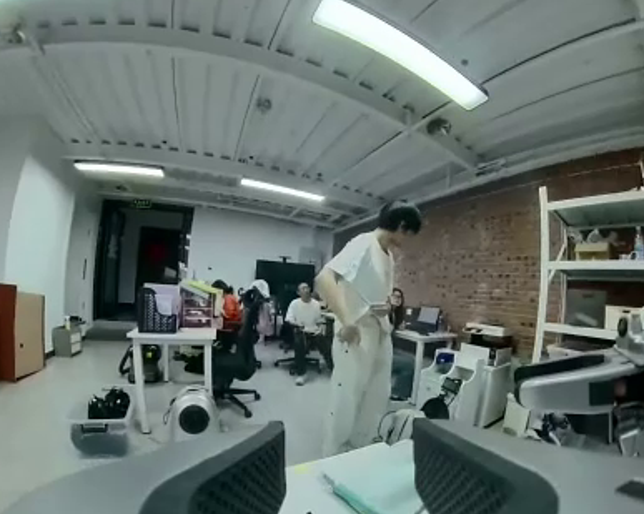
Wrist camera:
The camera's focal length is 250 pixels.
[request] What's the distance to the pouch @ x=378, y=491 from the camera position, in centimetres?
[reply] 30.3 centimetres
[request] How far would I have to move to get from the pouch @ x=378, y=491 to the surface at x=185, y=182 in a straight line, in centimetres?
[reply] 448.1 centimetres
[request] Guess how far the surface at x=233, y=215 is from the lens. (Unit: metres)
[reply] 4.728 metres
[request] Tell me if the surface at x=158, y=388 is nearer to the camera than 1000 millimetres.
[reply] No
